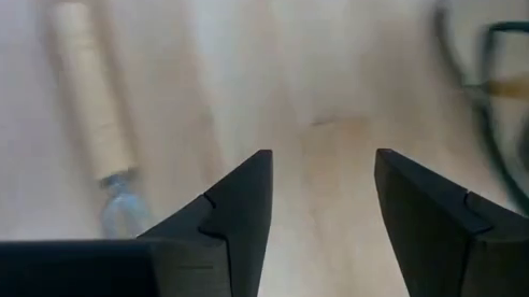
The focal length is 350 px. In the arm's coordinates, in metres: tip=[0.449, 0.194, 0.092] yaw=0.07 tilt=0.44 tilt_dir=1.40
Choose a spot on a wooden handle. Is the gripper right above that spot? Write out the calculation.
Wooden handle: pixel (86, 71)
Going straight down, the gripper lands at: (297, 150)
Gap right in the image ≈ -0.116 m
Gap up in the image ≈ 0.043 m
Image right, in the arm's axes = (cos(yaw), sin(yaw)) = (cos(0.07), sin(0.07)) = (0.998, 0.070)
Image up, in the arm's axes = (-sin(yaw), cos(yaw)) = (-0.070, 0.998)
Move = gap right * image right + gap up * image up = -0.116 * (0.998, 0.070) + 0.043 * (-0.070, 0.998) = (-0.119, 0.035) m
Goal = tip + move = (0.449, 0.194) + (-0.119, 0.035) = (0.330, 0.229) m
Length of the move = sqrt((-0.119)^2 + 0.035^2) = 0.124 m
Lined up (within 0.02 m)? 0.124 >= 0.02, so no
